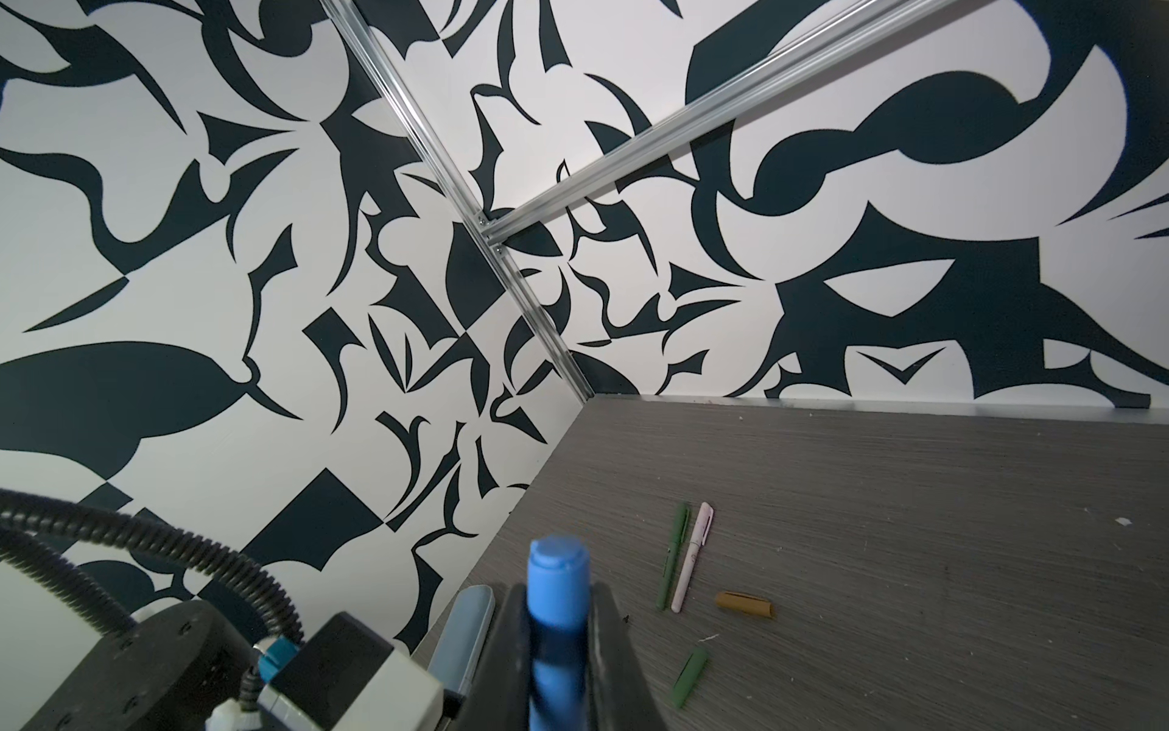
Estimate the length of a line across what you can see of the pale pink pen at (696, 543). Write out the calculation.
Actual span ≈ 13.3 cm
Endpoints: (676, 612), (709, 504)
Span in the image = √((709 − 676)² + (612 − 504)²) = 113 px
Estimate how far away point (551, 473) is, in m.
0.810
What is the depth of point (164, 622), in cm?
17.9
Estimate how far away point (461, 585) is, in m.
0.721
